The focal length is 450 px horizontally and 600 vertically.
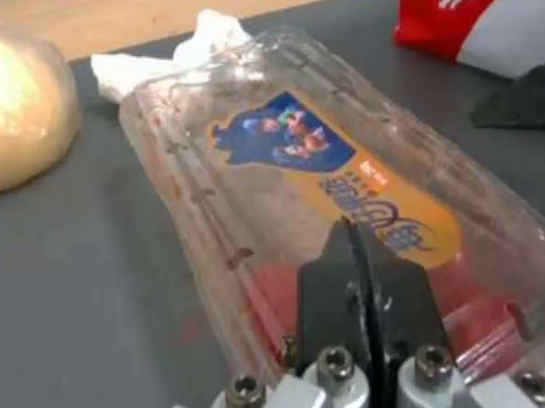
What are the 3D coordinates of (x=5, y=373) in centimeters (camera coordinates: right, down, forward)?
(-9.4, 4.5, 16.4)

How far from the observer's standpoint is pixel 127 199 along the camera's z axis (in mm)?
239

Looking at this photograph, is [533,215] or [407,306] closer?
[407,306]

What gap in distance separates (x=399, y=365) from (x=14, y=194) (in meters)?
0.22

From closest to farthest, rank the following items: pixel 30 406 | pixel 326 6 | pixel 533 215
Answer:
pixel 30 406 < pixel 533 215 < pixel 326 6

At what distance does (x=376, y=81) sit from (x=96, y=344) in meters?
0.24

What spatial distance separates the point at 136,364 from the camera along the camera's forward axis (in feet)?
0.53

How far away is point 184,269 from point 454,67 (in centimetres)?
24.9

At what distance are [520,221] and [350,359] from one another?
13.9 centimetres

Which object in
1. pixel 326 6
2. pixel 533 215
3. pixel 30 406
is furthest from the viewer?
pixel 326 6

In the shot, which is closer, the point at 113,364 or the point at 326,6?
the point at 113,364

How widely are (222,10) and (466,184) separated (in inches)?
12.16

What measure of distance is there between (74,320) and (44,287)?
0.96 inches

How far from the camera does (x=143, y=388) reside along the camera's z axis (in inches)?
6.12

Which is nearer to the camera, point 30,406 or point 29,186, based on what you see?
point 30,406

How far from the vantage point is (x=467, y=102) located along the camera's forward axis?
29.4 centimetres

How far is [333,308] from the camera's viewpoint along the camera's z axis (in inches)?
4.39

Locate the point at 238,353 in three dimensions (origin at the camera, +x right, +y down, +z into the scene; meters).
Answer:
(-0.012, 0.040, 0.160)

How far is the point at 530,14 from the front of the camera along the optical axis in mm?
270

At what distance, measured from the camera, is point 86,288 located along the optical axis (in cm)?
19.1

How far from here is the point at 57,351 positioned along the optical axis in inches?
6.67

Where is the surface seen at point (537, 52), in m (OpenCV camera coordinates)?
(0.169, -0.073, 0.278)

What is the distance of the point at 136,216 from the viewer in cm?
22.7
